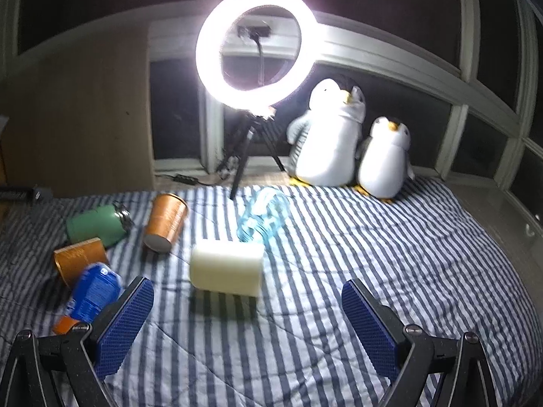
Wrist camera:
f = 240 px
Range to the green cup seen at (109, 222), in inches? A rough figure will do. Around 14 inches.
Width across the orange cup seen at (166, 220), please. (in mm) It measures about 57 millimeters.
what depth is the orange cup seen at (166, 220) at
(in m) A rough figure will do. The orange cup seen at (166, 220) sits about 0.36 meters away.
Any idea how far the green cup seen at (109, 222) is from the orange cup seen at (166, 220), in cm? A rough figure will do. Straight line: 11 centimeters.
